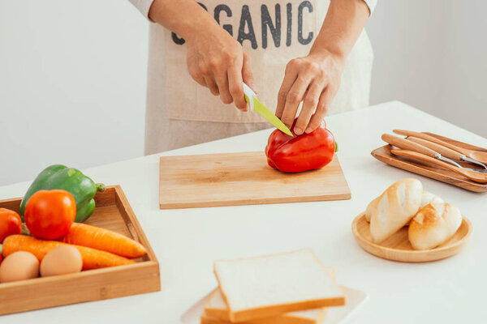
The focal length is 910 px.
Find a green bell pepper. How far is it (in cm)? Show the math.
Position in the image: (67, 185)
Endpoints: (33, 181), (103, 190)
Size in pixels = √((103 − 33)² + (190 − 181)²) = 71 px
True size ≈ 9.5 cm
Distance = focal length × true size ÷ size in pixels = 910 × 9.5 ÷ 71 = 121.8 cm
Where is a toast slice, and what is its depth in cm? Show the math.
Position in the image: (275, 284)
Endpoints: (220, 286), (337, 284)
Size in pixels = √((337 − 220)² + (286 − 284)²) = 117 px
True size ≈ 13.0 cm
Distance = focal length × true size ÷ size in pixels = 910 × 13.0 ÷ 117 = 101.1 cm
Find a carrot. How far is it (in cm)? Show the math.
Position in the image: (103, 240)
Endpoints: (68, 232), (144, 251)
Size in pixels = √((144 − 68)² + (251 − 232)²) = 78 px
True size ≈ 9.8 cm
Distance = focal length × true size ÷ size in pixels = 910 × 9.8 ÷ 78 = 114.3 cm
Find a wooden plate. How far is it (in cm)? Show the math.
Position in the image: (403, 245)
Endpoints: (356, 240), (463, 245)
Size in pixels = √((463 − 356)² + (245 − 240)²) = 107 px
True size ≈ 13.7 cm
Distance = focal length × true size ÷ size in pixels = 910 × 13.7 ÷ 107 = 116.5 cm
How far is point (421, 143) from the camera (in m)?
1.446
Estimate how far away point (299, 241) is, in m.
1.217
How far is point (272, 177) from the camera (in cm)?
141.7
